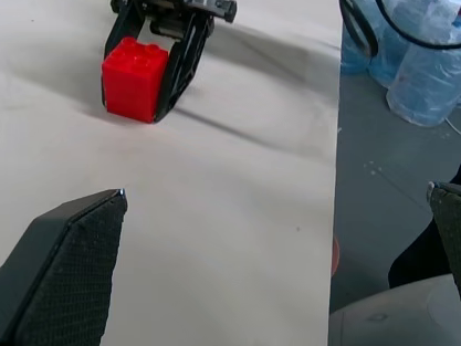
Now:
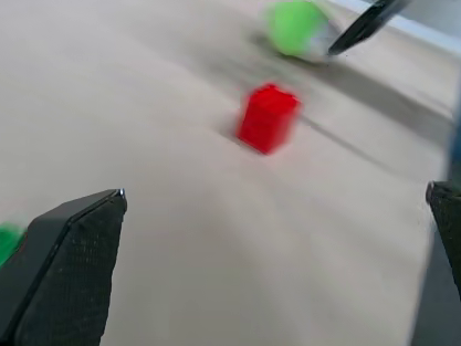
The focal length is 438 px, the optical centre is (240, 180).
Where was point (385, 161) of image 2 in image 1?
[276, 100]
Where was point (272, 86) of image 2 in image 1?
[132, 44]
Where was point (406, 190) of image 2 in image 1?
[302, 126]
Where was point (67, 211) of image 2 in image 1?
on the gripper
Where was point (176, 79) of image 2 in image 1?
[24, 56]
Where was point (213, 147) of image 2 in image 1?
[81, 128]
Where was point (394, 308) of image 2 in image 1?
[306, 259]
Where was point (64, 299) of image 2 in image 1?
on the gripper
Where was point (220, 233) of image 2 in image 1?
hidden
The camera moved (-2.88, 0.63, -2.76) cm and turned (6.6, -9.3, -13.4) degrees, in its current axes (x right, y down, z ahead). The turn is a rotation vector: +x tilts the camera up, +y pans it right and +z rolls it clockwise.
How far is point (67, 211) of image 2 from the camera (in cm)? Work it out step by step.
In image 1: it moves with the camera, so can't triangulate
Depth ≈ 8.1 cm
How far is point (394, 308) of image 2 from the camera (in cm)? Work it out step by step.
In image 1: (306, 259)
Lens distortion: small
Without the rotation = (306, 259) rotated by (-6.6, 9.3, 13.4) degrees = (356, 339)
Disparity in x = 356 - 394 = -38 px
Pixels from centre = 356 - 240 = 116 px
Depth = (focal length · move right - pixels from centre · move ahead) / disparity = (438 · (-2.88) - 116 · (-2.76)) / (-38) = (-1261.44 - (-320.16)) / (-38) = -941.28 / (-38) = 24.8 cm
